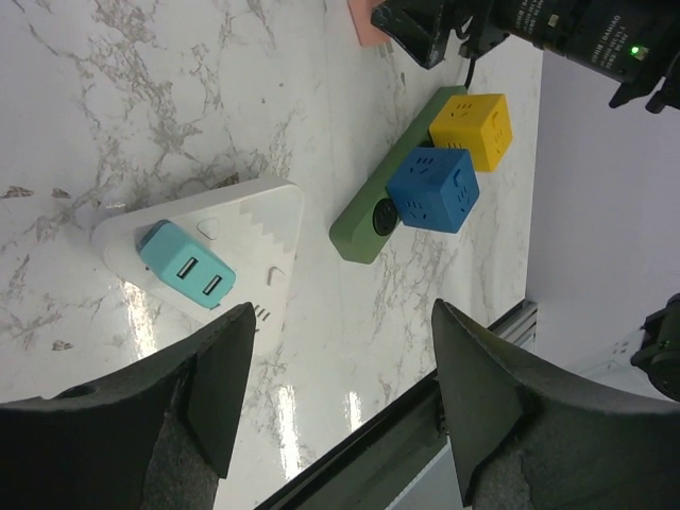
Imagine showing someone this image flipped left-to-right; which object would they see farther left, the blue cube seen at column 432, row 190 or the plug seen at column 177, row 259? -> the blue cube
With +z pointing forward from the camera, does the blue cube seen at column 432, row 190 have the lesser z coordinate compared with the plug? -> no
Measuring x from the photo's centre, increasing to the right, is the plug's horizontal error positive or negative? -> negative
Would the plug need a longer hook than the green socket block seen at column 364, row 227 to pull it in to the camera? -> no
